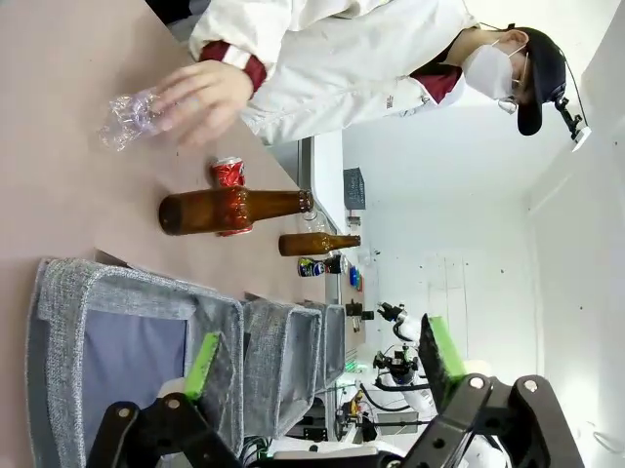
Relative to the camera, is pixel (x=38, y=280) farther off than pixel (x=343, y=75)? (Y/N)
N

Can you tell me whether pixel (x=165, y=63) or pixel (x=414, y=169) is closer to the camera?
Pixel (x=165, y=63)

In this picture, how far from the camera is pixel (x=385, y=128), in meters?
Approx. 2.612 m

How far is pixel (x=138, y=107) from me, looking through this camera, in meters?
Approx. 0.350 m

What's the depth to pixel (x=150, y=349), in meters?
Approx. 0.374 m

